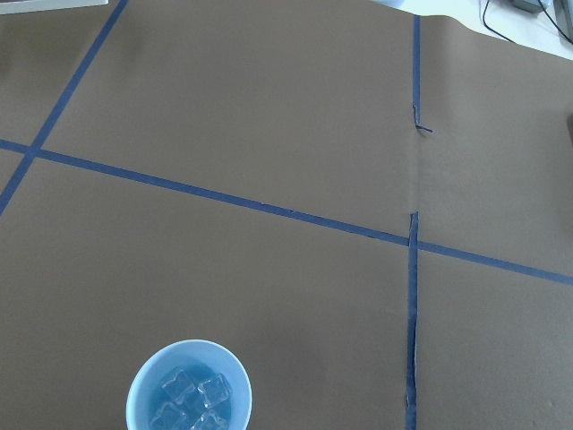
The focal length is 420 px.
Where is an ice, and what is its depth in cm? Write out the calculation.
Location: (213, 389)
Opposite edges: (201, 397), (228, 384)
Span in the image = √((228 − 201)² + (397 − 384)²) = 30 px
Real span ≈ 2.3 cm
Depth = focal length × real span ÷ span in the image = 420 × 2.3 ÷ 30 = 32.2 cm
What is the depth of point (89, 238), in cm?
38.4
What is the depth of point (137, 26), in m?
0.521
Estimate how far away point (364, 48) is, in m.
0.581
